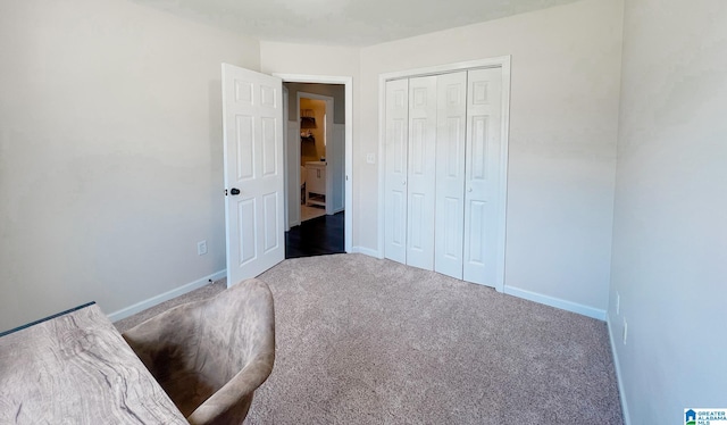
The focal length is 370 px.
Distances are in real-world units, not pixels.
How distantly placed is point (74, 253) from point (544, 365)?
3.11 m

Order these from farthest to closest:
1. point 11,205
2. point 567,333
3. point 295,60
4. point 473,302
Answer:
point 295,60, point 473,302, point 567,333, point 11,205

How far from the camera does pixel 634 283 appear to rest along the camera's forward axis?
1813 millimetres

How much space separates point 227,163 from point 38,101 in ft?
4.17

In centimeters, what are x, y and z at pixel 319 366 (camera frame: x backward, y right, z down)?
(-221, -26, 91)

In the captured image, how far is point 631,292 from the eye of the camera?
1882 mm

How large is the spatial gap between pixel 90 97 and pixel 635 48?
3411mm

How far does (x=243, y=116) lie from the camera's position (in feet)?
11.0

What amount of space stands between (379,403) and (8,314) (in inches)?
88.5

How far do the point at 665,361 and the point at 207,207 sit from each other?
133 inches

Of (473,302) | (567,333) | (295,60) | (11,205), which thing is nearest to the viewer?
(11,205)

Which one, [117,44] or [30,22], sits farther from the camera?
[117,44]

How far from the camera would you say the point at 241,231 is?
3.45 metres

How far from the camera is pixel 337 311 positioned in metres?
2.94

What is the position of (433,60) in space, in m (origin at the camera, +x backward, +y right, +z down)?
(-3.60, 0.67, -1.45)

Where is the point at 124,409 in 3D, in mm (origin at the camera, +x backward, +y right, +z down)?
(-841, -536, 442)

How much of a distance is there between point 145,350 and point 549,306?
290 cm

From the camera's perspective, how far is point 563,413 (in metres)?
1.83

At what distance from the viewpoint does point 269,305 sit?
4.34ft

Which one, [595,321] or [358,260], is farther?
[358,260]

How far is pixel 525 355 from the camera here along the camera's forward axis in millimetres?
2346

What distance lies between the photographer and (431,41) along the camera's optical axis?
3.60 metres

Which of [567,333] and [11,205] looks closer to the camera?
[11,205]
